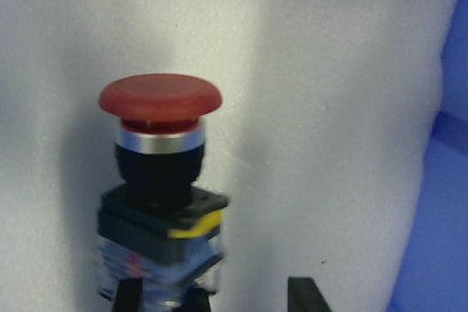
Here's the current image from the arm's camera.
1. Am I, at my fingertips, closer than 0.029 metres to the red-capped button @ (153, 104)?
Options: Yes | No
No
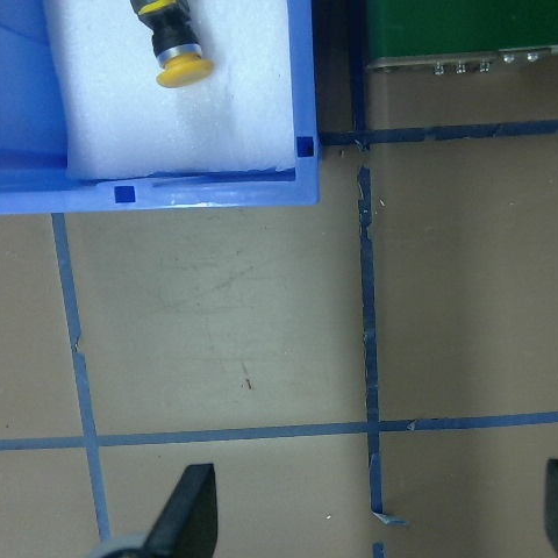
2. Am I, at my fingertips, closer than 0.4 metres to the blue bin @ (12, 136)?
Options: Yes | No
Yes
